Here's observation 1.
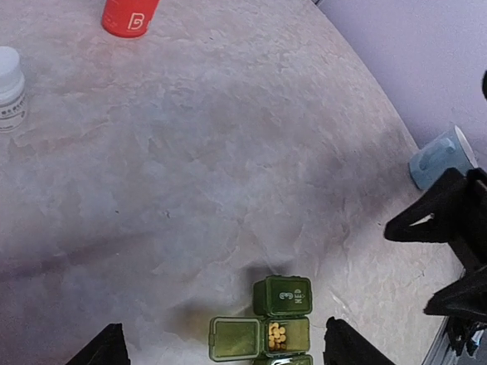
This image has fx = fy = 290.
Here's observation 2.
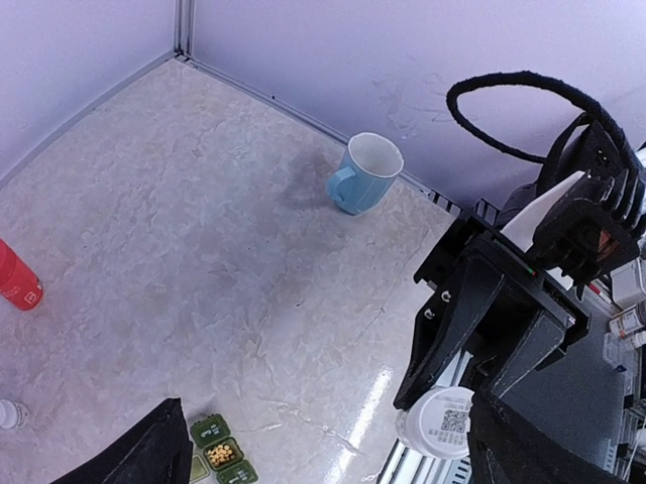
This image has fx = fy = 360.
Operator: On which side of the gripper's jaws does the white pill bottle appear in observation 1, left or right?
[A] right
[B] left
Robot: B
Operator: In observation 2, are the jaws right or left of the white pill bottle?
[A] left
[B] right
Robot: A
